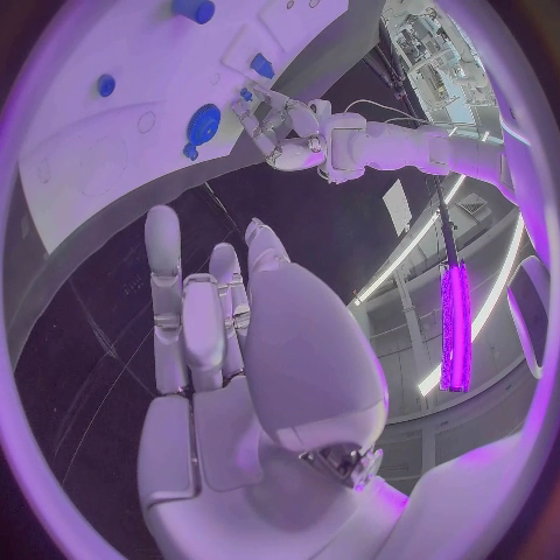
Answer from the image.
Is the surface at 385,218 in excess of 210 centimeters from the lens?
nope
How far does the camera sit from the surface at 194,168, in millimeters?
279
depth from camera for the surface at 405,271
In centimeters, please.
239.4
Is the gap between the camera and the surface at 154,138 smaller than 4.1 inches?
nope
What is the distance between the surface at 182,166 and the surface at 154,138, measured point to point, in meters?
0.105
